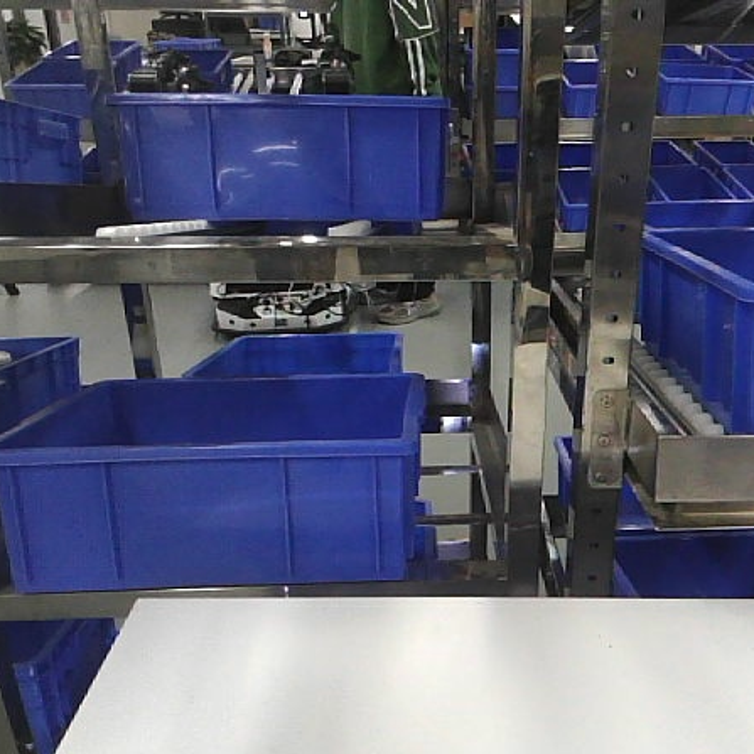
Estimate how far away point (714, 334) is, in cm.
90.6
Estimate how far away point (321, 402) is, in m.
1.23
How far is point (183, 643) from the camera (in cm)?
80.7
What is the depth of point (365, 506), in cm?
93.8
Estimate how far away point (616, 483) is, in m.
0.97
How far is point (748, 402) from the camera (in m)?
0.82
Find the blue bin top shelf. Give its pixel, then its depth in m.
(184, 156), 1.187 m
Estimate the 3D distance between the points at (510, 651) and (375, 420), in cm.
53.0
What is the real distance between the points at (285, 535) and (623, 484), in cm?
39.1
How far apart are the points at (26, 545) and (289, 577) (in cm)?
29.6
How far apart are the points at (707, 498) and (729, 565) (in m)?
0.68
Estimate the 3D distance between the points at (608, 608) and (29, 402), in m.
1.06
